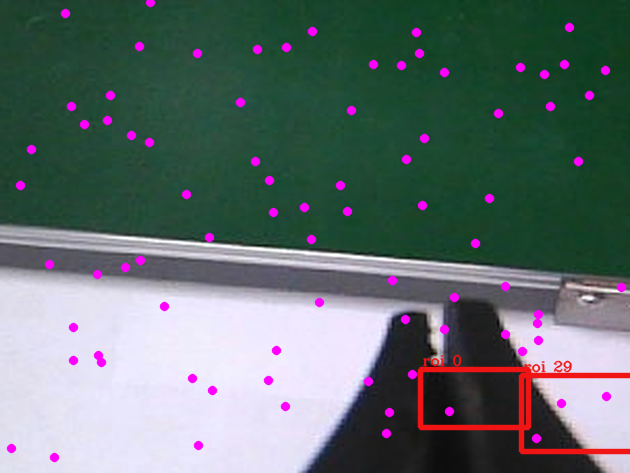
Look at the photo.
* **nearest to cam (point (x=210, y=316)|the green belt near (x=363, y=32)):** the green belt near (x=363, y=32)
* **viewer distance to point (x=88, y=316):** 0.370 meters
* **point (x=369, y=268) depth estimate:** 0.287 meters
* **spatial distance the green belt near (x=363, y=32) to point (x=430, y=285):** 0.078 meters
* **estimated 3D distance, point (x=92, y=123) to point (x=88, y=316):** 0.085 meters
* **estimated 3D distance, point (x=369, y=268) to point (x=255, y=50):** 0.075 meters
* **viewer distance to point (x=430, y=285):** 0.294 meters
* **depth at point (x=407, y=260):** 0.284 meters
